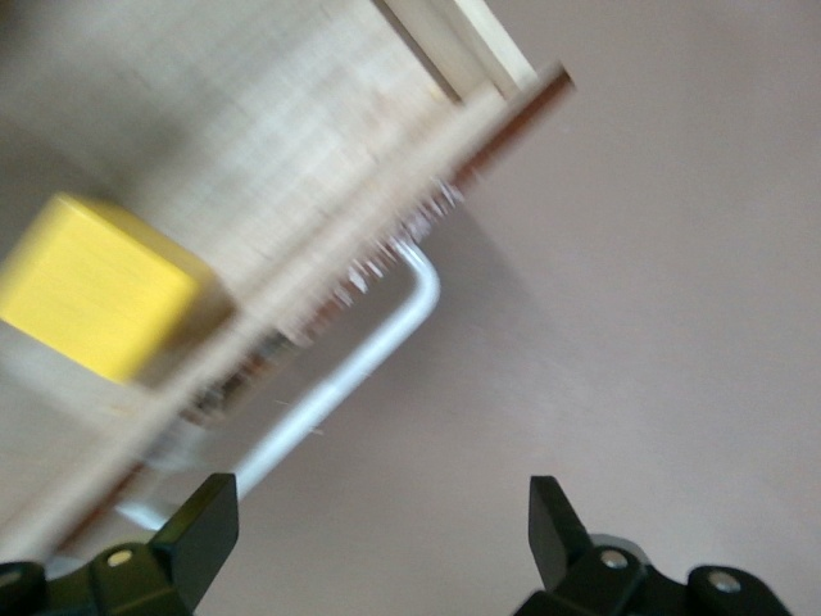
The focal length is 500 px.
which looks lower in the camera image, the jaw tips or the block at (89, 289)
the jaw tips
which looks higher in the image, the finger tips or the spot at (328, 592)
the finger tips
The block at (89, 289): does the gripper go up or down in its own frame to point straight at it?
up
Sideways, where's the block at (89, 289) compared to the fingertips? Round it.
left: 10 centimeters
